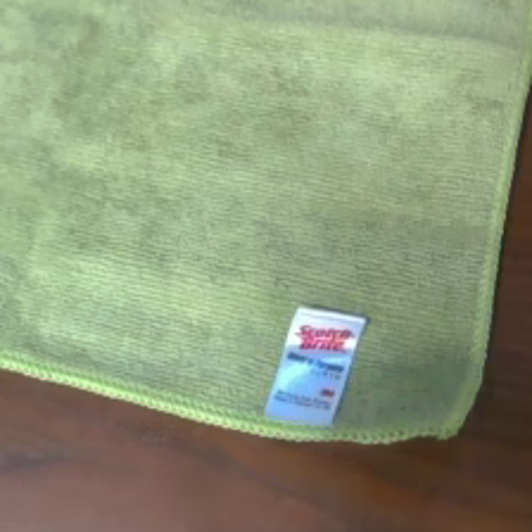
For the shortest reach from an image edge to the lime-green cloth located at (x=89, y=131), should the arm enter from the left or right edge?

left

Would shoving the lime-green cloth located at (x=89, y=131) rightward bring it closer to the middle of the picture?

yes

